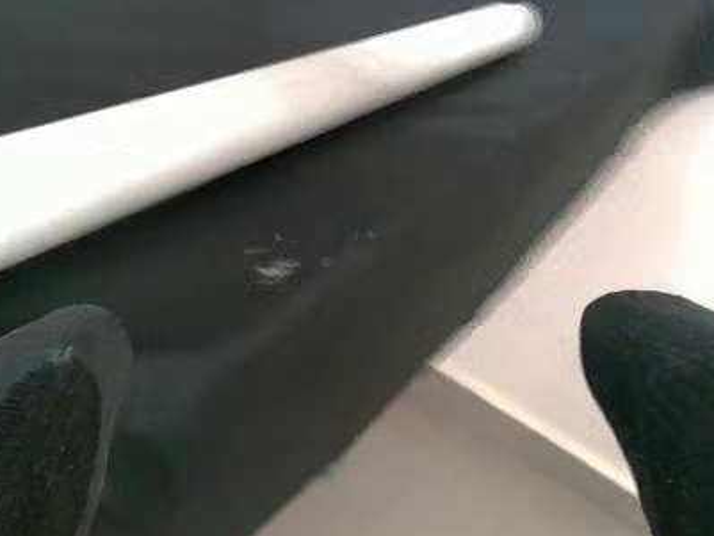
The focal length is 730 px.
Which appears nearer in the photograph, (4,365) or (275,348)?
(4,365)

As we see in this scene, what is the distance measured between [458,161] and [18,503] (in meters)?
0.267

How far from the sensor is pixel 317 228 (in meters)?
0.254

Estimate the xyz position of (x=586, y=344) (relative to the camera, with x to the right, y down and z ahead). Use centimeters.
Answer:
(3.2, 1.1, 10.5)

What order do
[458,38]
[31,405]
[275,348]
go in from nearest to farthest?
[31,405], [275,348], [458,38]

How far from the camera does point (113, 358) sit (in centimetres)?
9.3

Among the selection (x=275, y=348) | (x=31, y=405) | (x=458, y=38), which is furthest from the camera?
(x=458, y=38)

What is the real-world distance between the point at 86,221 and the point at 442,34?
22.6cm

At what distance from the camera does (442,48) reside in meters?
0.359

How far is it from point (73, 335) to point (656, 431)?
0.222 ft

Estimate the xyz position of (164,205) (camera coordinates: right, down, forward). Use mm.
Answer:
(-64, -21, 243)

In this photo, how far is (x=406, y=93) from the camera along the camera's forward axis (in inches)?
13.38

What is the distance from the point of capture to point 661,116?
767 mm

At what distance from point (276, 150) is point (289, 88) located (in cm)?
2.4

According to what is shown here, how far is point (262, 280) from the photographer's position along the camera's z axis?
0.744 feet

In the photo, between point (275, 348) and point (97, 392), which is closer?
point (97, 392)

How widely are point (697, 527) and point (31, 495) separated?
69 mm

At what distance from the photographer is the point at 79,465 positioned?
0.081 m

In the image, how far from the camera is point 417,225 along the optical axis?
0.283 meters

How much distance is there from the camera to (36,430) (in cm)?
7.2

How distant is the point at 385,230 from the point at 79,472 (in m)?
0.192

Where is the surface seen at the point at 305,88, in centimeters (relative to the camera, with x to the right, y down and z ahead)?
(-2.0, -6.9, 27.9)
